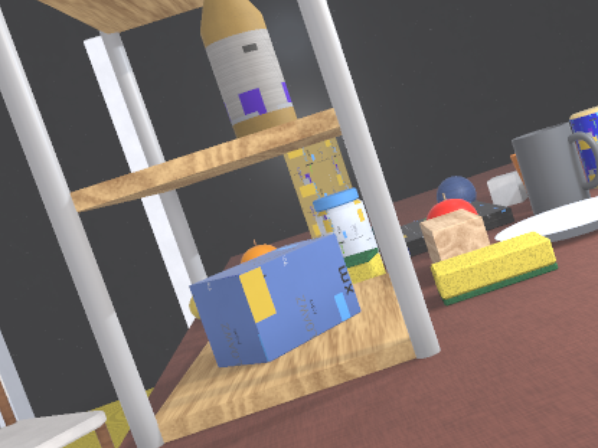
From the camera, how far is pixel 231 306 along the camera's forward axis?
75.1 cm

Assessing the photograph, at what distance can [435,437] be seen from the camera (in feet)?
1.527

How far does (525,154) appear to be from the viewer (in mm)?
1075

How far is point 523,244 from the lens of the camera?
782mm

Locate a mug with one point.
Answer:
(555,166)

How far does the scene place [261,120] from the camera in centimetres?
69.4

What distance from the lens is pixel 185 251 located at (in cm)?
100.0

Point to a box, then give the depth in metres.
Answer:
(275,301), 0.753 metres

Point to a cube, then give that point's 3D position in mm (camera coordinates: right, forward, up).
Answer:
[507, 189], at (328, 1343, 55)

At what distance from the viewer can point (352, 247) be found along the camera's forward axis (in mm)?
1105

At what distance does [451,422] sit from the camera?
47.9 centimetres
